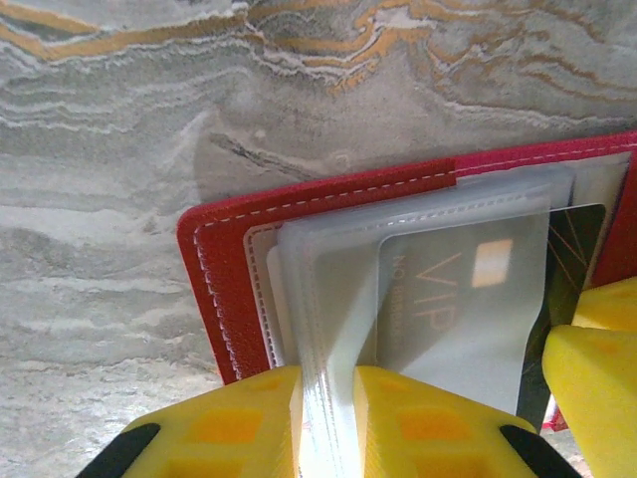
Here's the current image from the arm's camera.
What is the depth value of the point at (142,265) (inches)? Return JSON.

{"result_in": 3.2}

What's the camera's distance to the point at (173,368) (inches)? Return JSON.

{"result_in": 3.7}

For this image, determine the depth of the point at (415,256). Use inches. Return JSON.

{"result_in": 3.2}

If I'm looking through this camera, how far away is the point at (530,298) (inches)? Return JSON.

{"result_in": 3.6}

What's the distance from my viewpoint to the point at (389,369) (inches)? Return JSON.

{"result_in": 3.6}

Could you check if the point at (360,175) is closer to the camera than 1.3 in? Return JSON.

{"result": false}

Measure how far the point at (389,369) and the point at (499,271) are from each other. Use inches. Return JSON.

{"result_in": 1.3}

